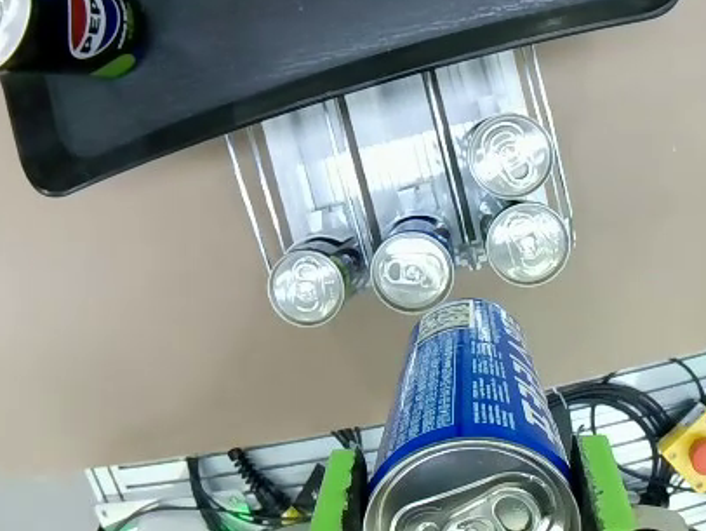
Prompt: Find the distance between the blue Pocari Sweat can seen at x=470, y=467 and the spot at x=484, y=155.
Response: 10.3 inches.

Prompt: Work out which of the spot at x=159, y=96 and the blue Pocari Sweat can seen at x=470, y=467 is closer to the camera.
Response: The blue Pocari Sweat can seen at x=470, y=467.

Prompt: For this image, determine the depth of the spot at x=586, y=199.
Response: 19.5 inches.

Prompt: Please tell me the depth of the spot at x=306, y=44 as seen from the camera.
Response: 18.9 inches.

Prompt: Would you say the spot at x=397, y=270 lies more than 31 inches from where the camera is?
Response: No.

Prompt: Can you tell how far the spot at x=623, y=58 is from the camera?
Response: 18.4 inches.

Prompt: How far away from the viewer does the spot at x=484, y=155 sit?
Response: 14.4 inches.

